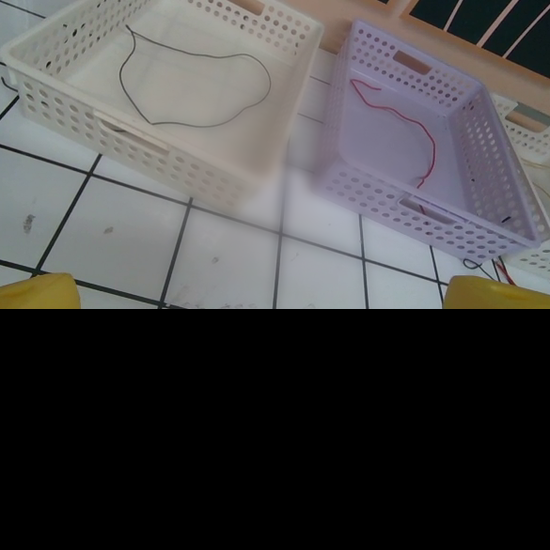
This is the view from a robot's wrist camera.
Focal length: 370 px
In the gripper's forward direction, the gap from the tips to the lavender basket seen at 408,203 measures 279 mm.
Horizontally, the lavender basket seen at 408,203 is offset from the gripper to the right.
